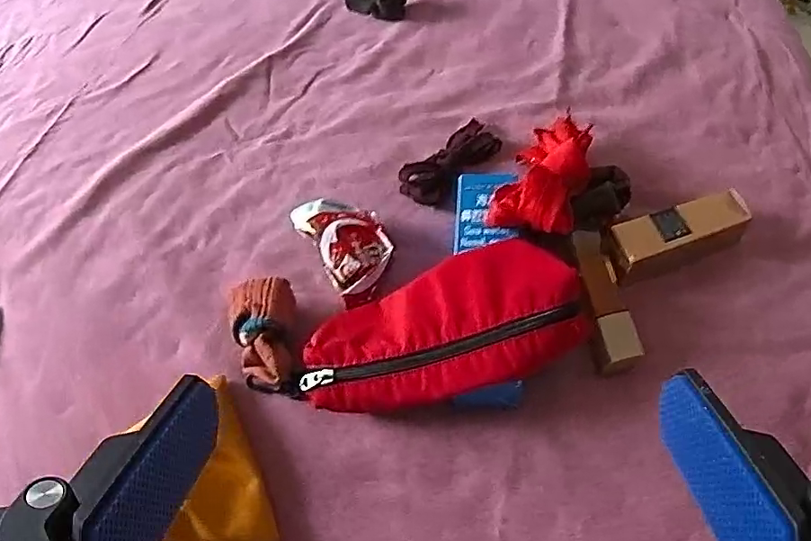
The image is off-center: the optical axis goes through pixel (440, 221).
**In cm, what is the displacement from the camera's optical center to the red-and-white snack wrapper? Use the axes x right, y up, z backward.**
(-6.8, -1.1, -42.3)

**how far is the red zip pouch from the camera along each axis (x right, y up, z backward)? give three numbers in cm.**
(3.8, -5.6, -34.6)

